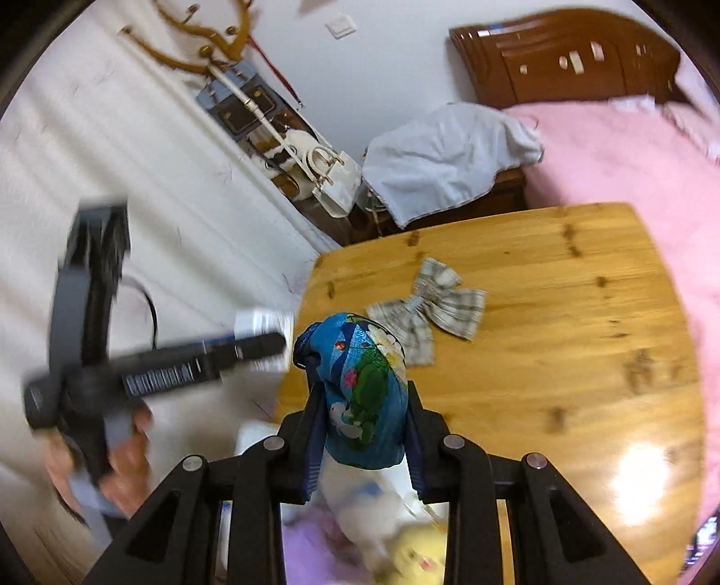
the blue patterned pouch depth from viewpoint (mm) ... 102
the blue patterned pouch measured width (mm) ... 33
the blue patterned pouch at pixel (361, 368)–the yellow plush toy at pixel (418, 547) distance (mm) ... 231
